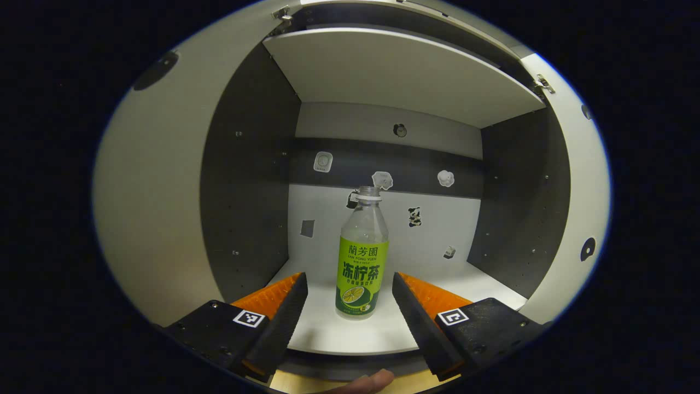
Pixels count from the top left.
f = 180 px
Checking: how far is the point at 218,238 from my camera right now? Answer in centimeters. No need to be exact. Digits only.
13
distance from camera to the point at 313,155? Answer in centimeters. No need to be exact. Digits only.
34
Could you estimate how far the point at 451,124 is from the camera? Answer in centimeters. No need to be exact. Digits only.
35
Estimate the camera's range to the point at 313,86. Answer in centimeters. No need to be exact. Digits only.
27
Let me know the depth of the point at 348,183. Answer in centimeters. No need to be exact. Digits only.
35
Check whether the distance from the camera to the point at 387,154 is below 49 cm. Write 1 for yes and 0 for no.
1
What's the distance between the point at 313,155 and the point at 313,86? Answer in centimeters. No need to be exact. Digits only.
17
